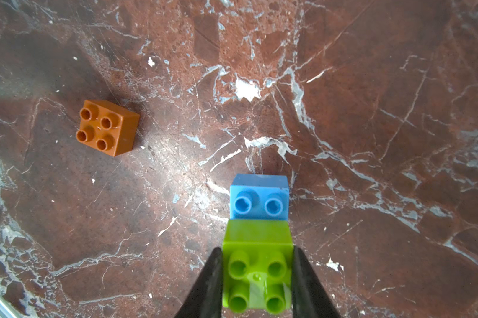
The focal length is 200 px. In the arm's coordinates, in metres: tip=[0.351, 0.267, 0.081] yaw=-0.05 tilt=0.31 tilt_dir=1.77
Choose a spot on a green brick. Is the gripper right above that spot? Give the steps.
Green brick: pixel (257, 234)
Spot straight below the gripper: (256, 256)
Error right in the image ≈ -0.001 m
Error up in the image ≈ 0.011 m
Image right, in the arm's axes = (cos(yaw), sin(yaw)) = (cos(-0.05), sin(-0.05)) = (0.999, -0.050)
Image up, in the arm's axes = (-sin(yaw), cos(yaw)) = (0.050, 0.999)
Move = error right × image right + error up × image up = -0.001 × (0.999, -0.050) + 0.011 × (0.050, 0.999) = (0.000, 0.011) m
Goal = tip + move = (0.351, 0.267) + (0.000, 0.011) = (0.351, 0.278) m
Length of the move = √(0.000² + 0.011²) = 0.011 m
Lined up (within 0.02 m)? 0.011 < 0.02, so yes
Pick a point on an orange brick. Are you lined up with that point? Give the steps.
Orange brick: pixel (108, 128)
Spot straight below the gripper: (256, 256)
Error right in the image ≈ -0.113 m
Error up in the image ≈ 0.049 m
Image right, in the arm's axes = (cos(yaw), sin(yaw)) = (cos(-0.05), sin(-0.05)) = (0.999, -0.050)
Image up, in the arm's axes = (-sin(yaw), cos(yaw)) = (0.050, 0.999)
Move = error right × image right + error up × image up = -0.113 × (0.999, -0.050) + 0.049 × (0.050, 0.999) = (-0.110, 0.055) m
Goal = tip + move = (0.351, 0.267) + (-0.110, 0.055) = (0.241, 0.322) m
Length of the move = √((-0.110)² + 0.055²) = 0.123 m
Lined up (within 0.02 m)? 0.123 ≥ 0.02, so no
